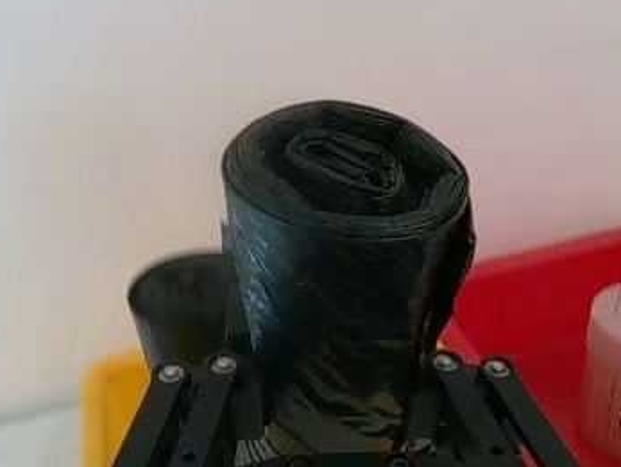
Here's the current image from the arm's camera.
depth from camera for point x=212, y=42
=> around 38.0 centimetres
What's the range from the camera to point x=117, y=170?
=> around 39.8 centimetres
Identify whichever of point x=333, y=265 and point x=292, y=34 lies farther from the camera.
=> point x=292, y=34
